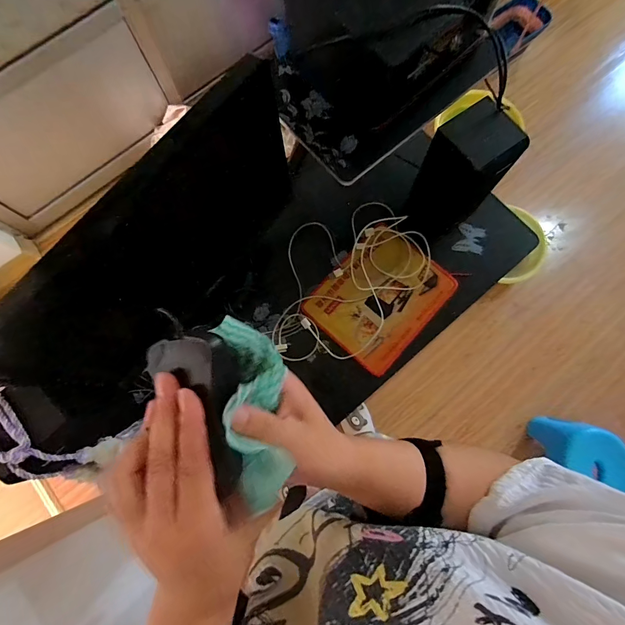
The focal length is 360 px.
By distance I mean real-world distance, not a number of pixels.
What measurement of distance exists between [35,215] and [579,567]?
198.0 centimetres

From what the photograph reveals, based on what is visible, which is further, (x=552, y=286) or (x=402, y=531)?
(x=552, y=286)

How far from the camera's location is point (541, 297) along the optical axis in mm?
1617

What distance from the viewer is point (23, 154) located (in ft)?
4.451

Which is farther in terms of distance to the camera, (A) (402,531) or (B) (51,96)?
(B) (51,96)

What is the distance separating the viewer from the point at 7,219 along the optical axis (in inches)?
57.97

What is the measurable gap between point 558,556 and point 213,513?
0.220 metres

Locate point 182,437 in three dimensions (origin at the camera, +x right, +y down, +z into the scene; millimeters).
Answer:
(-82, 79, 224)

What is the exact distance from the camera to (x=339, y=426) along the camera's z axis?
129.2cm

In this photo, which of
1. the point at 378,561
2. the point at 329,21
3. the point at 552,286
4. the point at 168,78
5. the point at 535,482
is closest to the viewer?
the point at 378,561

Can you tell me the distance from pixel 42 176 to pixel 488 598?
1895 millimetres

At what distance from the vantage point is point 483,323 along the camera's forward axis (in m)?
1.535

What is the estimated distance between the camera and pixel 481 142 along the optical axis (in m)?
0.588

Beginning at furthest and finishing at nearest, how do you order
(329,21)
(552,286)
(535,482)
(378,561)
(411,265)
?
1. (552,286)
2. (411,265)
3. (329,21)
4. (535,482)
5. (378,561)

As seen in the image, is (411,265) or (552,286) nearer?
(411,265)

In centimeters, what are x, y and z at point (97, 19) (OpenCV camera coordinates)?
(-70.4, -96.3, 116.8)

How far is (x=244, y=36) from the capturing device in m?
1.487

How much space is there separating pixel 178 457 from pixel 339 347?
49.3cm

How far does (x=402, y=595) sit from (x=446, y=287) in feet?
1.982

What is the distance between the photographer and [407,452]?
1.041 feet

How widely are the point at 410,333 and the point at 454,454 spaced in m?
0.388

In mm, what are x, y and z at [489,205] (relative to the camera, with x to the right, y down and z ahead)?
(361, -218, 727)

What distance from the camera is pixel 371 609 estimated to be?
229 millimetres
